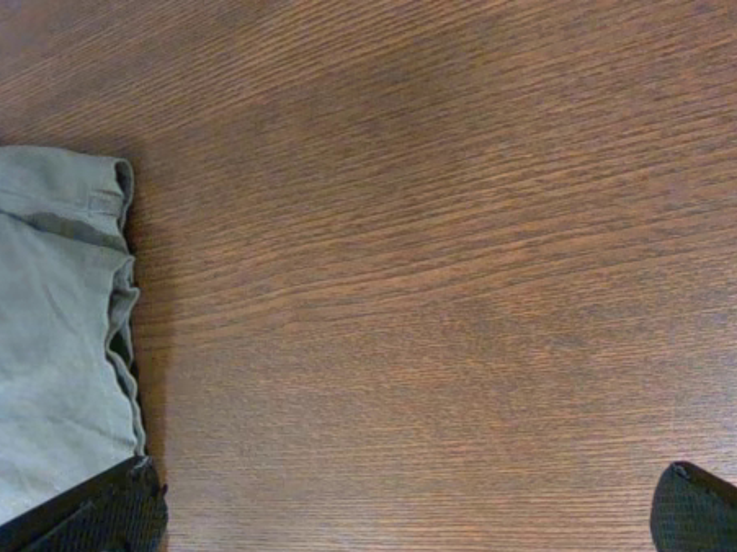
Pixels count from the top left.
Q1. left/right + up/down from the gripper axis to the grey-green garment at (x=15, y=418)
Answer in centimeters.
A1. 24.2 cm left, 13.3 cm down

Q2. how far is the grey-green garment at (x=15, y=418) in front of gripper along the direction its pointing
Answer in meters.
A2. approx. 0.187 m

